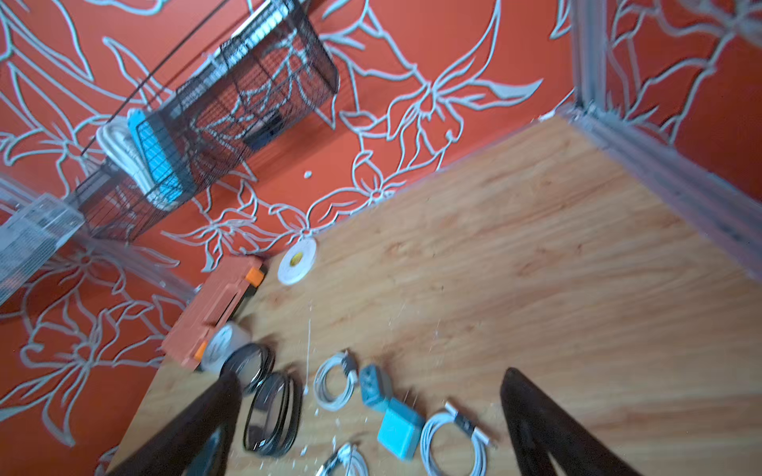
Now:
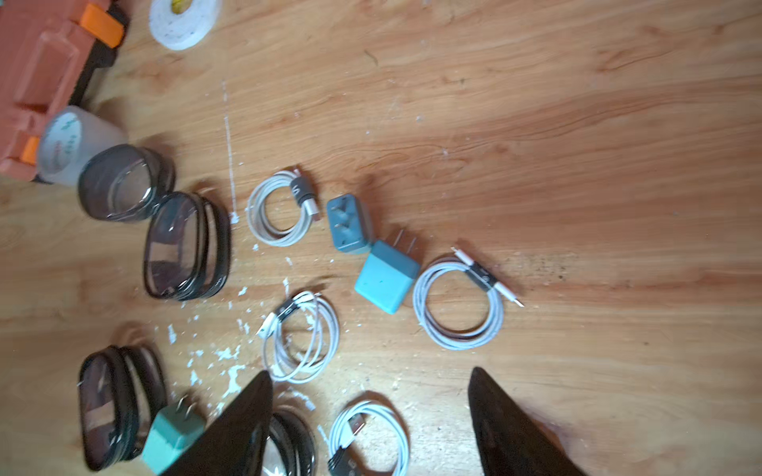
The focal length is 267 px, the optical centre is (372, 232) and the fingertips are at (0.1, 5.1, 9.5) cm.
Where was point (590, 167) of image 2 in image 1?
[527, 335]
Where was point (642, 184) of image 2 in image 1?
[563, 344]
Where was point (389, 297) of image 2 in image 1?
[399, 445]
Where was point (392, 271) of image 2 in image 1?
[401, 422]
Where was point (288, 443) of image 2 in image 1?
out of view
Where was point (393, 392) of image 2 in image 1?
out of view
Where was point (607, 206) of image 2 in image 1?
[545, 363]
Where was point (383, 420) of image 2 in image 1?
out of view
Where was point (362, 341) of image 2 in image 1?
out of view
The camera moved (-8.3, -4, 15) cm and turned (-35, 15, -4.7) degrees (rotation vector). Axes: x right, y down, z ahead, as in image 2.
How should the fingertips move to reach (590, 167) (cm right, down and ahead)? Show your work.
In image 1: (527, 335)
Lens distortion: small
Without the rotation = (527, 335) rotated by (35, -15, 4.7) degrees = (437, 172)
Disparity in x = 437 - 590 = -153 px
Pixels from centre = 437 - 372 = 65 px
Depth = (focal length * move right - pixels from centre * move ahead) / disparity = (267 * (-8.3) - 65 * 15) / (-153) = (-2216.1 - 975) / (-153) = -3191.1 / (-153) = 20.9 cm
Right of the camera ~ 17.1 cm
Down from the camera ~ -4.7 cm
Offset = (right, down, depth) - fingertips = (17.1, -4.7, 20.9) - (0.1, 5.1, 9.5) = (17.0, -9.8, 11.4) cm
Between the fingers? no
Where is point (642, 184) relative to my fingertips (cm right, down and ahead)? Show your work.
In image 1: (563, 344)
Lens distortion: small
Without the rotation = (563, 344) rotated by (35, -15, 4.7) degrees = (462, 180)
Disparity in x = 462 - 642 = -180 px
Pixels from centre = 462 - 372 = 90 px
Depth = (focal length * move right - pixels from centre * move ahead) / disparity = (267 * (-8.3) - 90 * 15) / (-180) = (-2216.1 - 1350) / (-180) = -3566.1 / (-180) = 19.8 cm
Right of the camera ~ 20.1 cm
Down from the camera ~ -3.3 cm
Offset = (right, down, depth) - fingertips = (20.1, -3.3, 19.8) - (0.1, 5.1, 9.5) = (20.0, -8.4, 10.3) cm
Between the fingers? no
